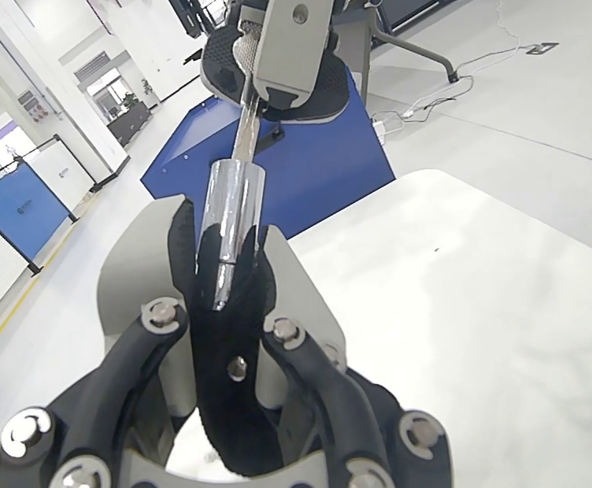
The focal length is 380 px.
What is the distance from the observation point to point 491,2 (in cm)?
335.2

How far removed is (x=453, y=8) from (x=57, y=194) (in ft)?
17.131

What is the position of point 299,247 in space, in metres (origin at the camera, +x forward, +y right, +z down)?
(0.645, 0.005, 0.006)

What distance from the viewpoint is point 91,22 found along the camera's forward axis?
6.420 meters

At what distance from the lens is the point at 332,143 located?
65.3 centimetres

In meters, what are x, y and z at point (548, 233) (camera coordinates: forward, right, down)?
(0.434, 0.262, -0.011)

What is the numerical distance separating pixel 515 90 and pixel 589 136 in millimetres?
636

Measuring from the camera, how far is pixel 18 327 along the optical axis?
277.5 cm

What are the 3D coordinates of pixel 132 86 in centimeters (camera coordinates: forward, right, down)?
(699.4, -322.0, -314.7)

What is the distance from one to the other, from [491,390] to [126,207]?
4361 millimetres

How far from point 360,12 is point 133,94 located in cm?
615.9

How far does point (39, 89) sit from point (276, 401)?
6.638 meters

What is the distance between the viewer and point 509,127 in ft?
6.013

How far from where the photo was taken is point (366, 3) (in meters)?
2.112

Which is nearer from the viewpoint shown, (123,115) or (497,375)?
(497,375)

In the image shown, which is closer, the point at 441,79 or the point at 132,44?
the point at 441,79

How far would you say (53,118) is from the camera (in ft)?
17.129

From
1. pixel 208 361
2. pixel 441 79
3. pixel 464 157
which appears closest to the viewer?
pixel 208 361

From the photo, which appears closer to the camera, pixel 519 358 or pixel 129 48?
pixel 519 358

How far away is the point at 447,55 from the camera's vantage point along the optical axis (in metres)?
2.892

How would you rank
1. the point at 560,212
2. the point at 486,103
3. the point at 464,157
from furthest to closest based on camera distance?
the point at 486,103 > the point at 464,157 > the point at 560,212

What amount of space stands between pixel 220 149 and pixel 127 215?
3.571 meters

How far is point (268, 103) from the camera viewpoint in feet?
0.430
